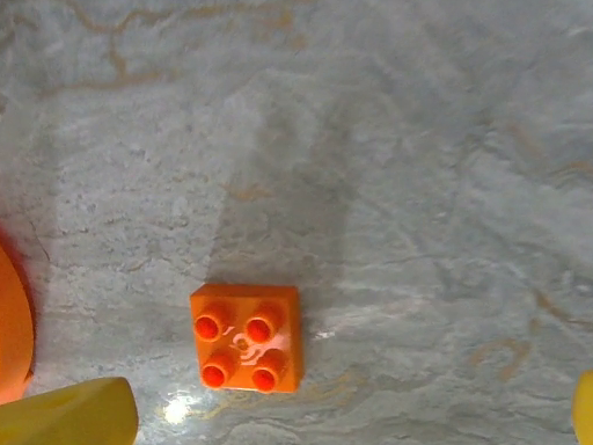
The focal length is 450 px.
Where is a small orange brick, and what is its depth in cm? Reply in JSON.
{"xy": [247, 325], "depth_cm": 12.9}
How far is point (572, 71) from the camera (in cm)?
11.1
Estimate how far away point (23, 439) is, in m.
0.066
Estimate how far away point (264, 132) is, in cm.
12.8
